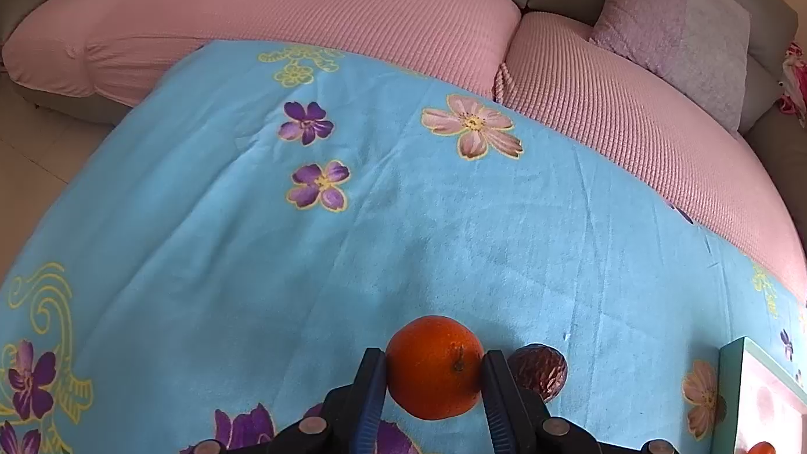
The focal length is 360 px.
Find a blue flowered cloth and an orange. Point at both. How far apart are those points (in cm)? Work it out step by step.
Blue flowered cloth: pixel (289, 203), depth ~ 20.6 cm
Orange: pixel (434, 354), depth ~ 11.4 cm
Gap across the image ~ 11.1 cm
Depth gap = 20.6 - 11.4 = 9.2 cm
Straight-line distance = sqrt(gap across the image**2 + depth gap**2) = sqrt(11.1**2 + 9.2**2) = 14.4 cm
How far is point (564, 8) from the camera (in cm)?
62.9
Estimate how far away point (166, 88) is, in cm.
22.3
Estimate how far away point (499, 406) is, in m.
0.092
